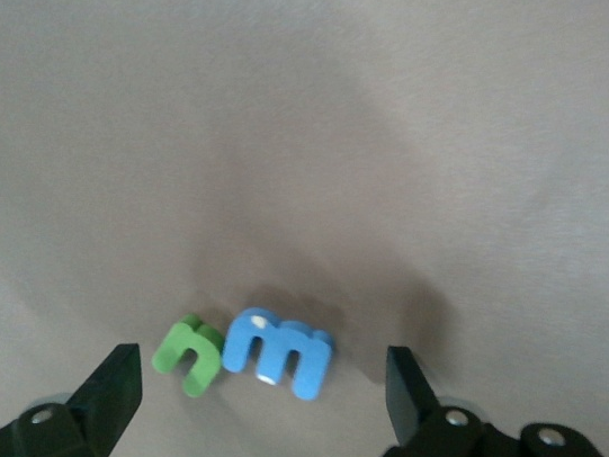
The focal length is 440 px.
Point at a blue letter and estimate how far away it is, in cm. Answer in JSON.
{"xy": [288, 337], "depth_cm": 14.6}
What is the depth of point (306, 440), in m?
0.163
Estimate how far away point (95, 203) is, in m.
0.166
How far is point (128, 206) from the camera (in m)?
0.164
